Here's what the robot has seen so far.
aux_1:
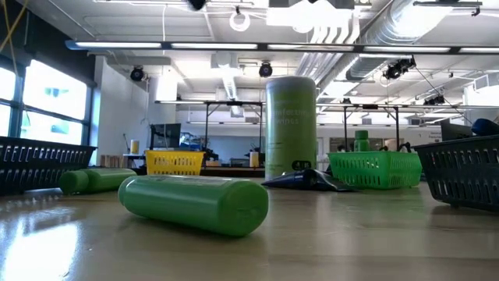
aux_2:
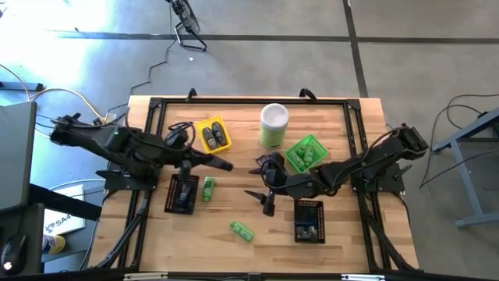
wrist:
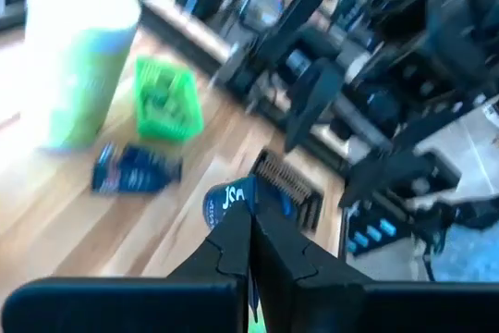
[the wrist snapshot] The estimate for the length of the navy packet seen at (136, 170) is 14 centimetres.
